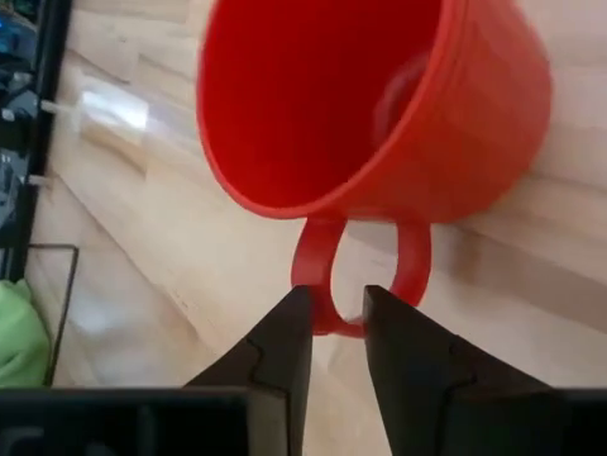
[request] What's the camera's distance to the spot at pixel <291, 184>? (Unit: inches)
[reply] 5 inches from the camera.
[request] What's the camera's distance to the spot at pixel <425, 194>? (Unit: inches)
[reply] 4 inches from the camera.
[request] What's the camera's distance to the spot at pixel <111, 384>? (Unit: inches)
[reply] 15 inches from the camera.
[request] What's the camera's distance to the spot at pixel <229, 205>? (Unit: inches)
[reply] 11 inches from the camera.
[request] What's the camera's distance to the spot at pixel <495, 331>? (Unit: inches)
[reply] 6 inches from the camera.
[request] What's the camera's distance to the spot at pixel <38, 46>? (Unit: inches)
[reply] 23 inches from the camera.
